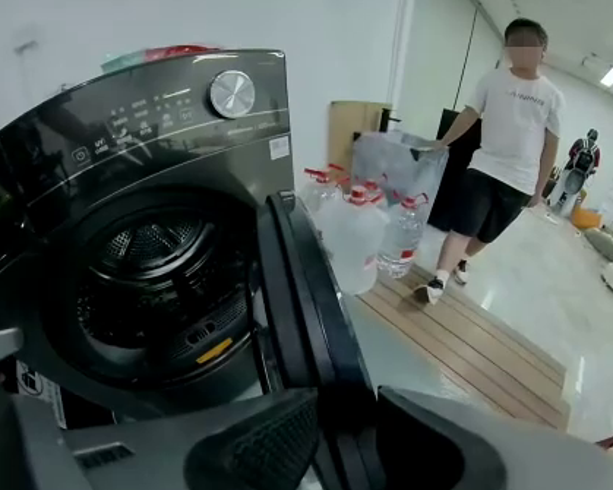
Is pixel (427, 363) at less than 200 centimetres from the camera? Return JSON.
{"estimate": true}
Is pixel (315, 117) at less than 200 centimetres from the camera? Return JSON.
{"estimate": true}
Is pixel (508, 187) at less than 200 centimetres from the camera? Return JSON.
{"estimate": true}
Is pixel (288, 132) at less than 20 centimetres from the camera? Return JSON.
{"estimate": false}
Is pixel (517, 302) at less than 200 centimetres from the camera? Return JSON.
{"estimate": true}
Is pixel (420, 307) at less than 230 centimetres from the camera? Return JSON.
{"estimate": true}
